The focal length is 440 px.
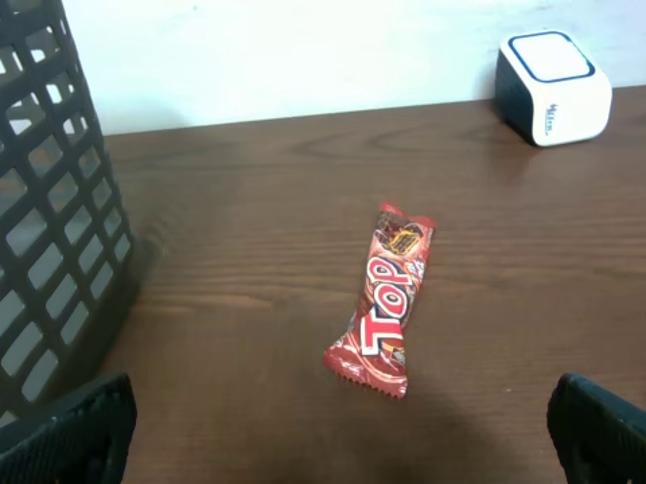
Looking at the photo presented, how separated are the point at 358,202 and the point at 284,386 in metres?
0.205

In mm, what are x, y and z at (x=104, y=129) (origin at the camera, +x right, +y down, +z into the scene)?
(-310, -160, 628)

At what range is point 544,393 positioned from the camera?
245 mm

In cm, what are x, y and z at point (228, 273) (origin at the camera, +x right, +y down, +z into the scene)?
(-7.7, 2.6, 36.0)

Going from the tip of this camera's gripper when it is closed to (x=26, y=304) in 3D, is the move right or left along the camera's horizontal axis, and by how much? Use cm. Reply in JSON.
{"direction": "left", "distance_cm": 15.3}

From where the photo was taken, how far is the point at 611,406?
74 mm

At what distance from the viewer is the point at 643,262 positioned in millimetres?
314

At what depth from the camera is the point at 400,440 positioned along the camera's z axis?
0.234 meters

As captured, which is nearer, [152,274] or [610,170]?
[152,274]

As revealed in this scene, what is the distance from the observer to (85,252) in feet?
0.907

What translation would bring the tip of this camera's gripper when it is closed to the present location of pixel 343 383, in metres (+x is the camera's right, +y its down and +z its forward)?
(0.010, 0.053, 0.171)

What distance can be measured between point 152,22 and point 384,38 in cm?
28.5

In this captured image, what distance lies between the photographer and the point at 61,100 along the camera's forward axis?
25.3cm

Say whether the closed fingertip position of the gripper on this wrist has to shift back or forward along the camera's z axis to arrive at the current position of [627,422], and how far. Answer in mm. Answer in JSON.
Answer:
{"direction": "back", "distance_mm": 27}

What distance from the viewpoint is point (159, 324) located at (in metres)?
0.323

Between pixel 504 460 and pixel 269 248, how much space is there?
9.35 inches

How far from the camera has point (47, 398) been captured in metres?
0.247

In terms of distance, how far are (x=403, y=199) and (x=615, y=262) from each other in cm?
18.2

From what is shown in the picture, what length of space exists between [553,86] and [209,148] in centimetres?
39.5

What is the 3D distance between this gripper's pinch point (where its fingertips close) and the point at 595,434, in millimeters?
51

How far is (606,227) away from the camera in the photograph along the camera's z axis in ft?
1.147

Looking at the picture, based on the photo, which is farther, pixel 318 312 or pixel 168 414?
pixel 318 312

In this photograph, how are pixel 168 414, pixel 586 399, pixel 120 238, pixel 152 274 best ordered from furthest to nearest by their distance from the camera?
pixel 152 274 > pixel 120 238 > pixel 168 414 > pixel 586 399

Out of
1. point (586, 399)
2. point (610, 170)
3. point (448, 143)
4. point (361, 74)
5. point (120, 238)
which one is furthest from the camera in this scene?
point (361, 74)

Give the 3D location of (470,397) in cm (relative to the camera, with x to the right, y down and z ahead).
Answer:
(8.5, 9.0, 24.9)

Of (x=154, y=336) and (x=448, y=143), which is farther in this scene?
(x=448, y=143)

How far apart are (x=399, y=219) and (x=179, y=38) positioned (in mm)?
384
